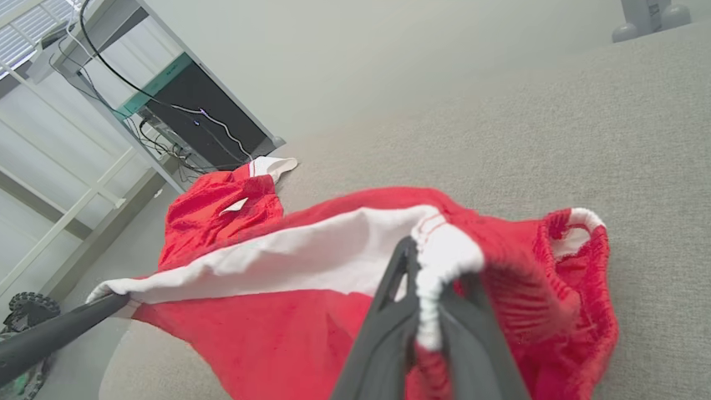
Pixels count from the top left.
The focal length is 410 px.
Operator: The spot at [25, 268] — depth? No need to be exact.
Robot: 255 cm.
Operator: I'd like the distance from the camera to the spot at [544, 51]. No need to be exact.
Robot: 68 cm.
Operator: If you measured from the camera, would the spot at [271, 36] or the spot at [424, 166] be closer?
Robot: The spot at [424, 166].
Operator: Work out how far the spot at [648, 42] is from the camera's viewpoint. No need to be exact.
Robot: 34 cm.
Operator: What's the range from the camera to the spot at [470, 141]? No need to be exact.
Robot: 39 cm.
